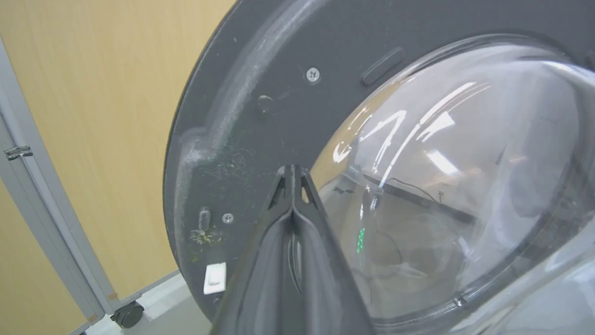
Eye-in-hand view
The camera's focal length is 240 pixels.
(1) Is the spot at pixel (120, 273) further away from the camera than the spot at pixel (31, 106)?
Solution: yes
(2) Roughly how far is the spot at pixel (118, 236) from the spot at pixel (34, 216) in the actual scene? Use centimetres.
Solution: 15.2
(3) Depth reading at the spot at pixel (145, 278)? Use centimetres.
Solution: 60.3
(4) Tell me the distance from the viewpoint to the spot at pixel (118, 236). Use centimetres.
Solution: 52.2
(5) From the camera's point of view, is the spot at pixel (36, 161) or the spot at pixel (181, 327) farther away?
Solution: spot at pixel (181, 327)
